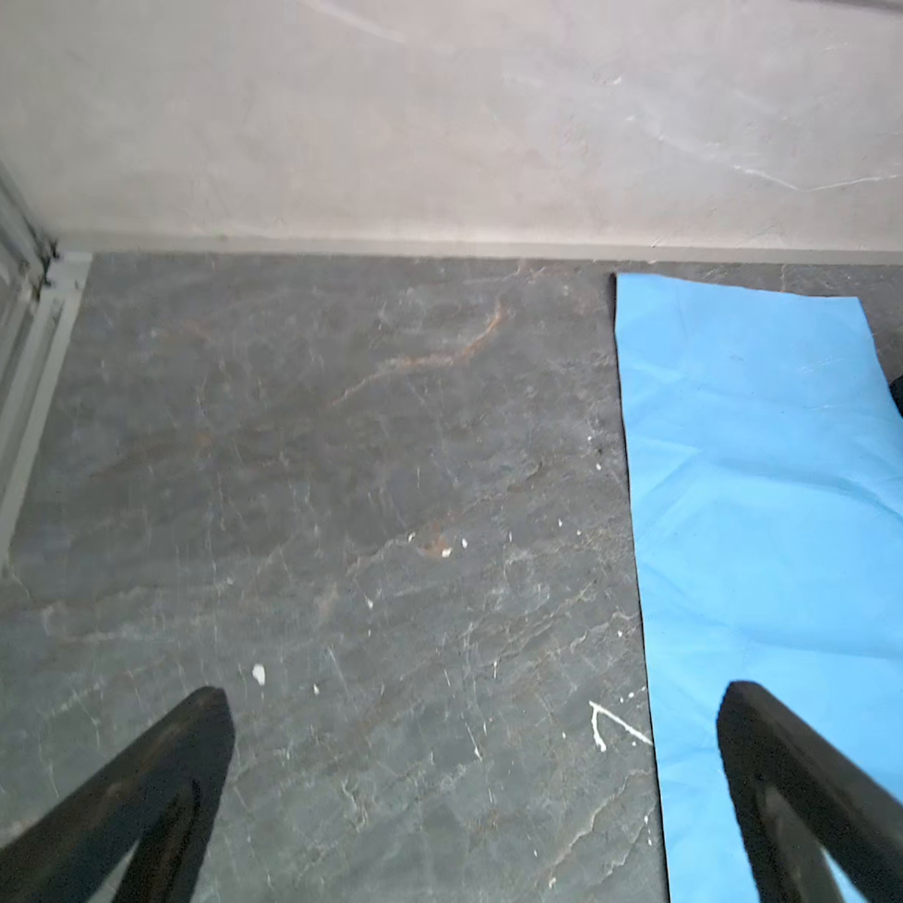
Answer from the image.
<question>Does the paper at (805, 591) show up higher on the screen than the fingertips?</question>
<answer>yes</answer>
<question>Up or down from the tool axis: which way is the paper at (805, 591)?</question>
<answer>down</answer>
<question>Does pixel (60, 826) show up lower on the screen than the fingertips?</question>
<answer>yes</answer>
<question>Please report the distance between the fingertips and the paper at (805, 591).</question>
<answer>14.7 in</answer>
